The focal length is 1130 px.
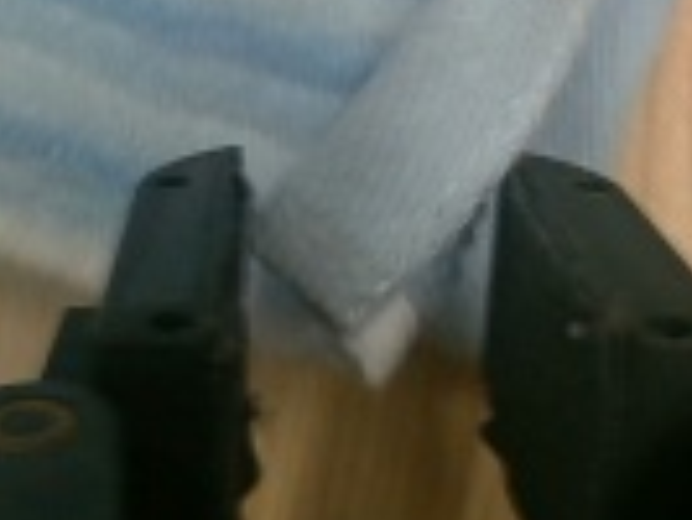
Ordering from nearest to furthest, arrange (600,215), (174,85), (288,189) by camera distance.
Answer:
(600,215) → (288,189) → (174,85)

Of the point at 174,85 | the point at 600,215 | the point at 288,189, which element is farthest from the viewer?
the point at 174,85

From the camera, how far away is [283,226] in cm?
11.3

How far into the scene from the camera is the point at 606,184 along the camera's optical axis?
98mm

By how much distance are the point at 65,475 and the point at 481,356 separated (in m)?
0.050

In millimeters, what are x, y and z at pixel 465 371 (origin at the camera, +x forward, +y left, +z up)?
(121, -12, -12)

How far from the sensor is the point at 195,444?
3.06 inches

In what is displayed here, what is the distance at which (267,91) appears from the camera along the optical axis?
0.129 metres

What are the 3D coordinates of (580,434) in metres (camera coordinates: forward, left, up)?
(0.081, -0.016, -0.012)

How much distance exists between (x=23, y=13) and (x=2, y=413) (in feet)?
0.251

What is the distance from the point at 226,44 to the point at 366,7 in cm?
1.8

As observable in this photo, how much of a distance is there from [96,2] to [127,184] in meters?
0.023

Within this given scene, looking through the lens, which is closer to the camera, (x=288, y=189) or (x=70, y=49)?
(x=288, y=189)

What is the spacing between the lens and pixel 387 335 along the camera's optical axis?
11.0cm

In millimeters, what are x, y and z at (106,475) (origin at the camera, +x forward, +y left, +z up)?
(68, 14, -13)

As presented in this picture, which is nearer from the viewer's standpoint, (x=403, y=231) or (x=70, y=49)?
(x=403, y=231)

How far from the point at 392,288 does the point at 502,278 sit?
1.2cm

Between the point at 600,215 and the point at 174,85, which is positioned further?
the point at 174,85

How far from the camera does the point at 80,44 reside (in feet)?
0.444

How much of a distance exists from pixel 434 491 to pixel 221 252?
0.187 feet

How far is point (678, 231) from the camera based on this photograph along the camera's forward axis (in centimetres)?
13.1

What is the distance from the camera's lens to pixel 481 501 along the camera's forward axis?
13.2 centimetres

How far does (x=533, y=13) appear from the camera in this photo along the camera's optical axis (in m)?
0.113
